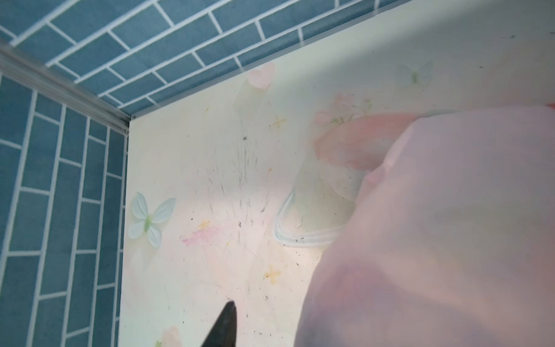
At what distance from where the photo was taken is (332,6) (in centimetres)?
34.0

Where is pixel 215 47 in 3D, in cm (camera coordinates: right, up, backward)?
(-10.6, 19.7, -35.8)

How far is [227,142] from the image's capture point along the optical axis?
0.354 m

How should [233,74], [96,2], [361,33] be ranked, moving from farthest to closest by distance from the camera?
1. [233,74]
2. [361,33]
3. [96,2]

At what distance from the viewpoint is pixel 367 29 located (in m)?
0.335

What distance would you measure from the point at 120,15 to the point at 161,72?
9.6cm

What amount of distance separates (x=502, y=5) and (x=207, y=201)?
472mm

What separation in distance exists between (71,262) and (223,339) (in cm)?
47.0

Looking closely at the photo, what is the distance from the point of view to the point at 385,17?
13.05 inches

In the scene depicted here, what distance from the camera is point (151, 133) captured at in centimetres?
41.5

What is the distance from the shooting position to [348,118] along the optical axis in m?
0.305

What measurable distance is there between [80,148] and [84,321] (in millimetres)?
313

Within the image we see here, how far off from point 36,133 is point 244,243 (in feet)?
1.351

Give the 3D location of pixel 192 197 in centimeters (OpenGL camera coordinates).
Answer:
(-14.6, -4.0, -34.4)

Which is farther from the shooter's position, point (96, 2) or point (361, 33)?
point (361, 33)

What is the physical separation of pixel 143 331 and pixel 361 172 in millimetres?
405

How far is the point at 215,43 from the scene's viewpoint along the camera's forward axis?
35.0cm

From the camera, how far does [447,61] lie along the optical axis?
0.950ft

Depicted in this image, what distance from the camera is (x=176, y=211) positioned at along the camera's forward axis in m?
0.346

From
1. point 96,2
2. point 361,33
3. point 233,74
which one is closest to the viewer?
point 96,2

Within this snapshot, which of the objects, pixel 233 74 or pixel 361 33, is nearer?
pixel 361 33

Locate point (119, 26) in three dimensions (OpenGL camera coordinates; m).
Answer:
(-0.224, 0.193, -0.297)
